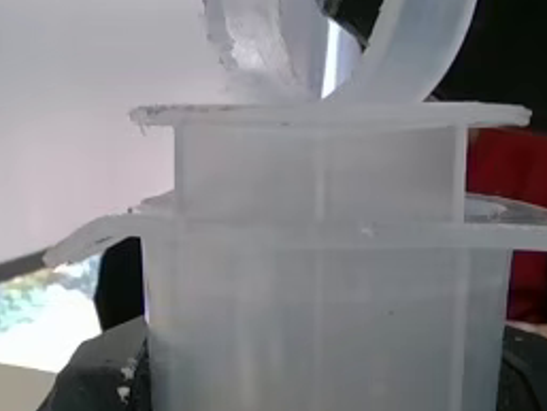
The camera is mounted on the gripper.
Q: Determine whether the spot at pixel column 294, row 218 is positioned at a distance of less than 5.4 cm from the camera. True or false?
A: False.
Q: For this image, determine the depth of the spot at pixel column 320, row 358. Round it.
A: About 8 cm.
Q: distance from the spot at pixel column 292, row 182 to the spot at pixel column 326, row 303? Round it.
A: About 1 cm.
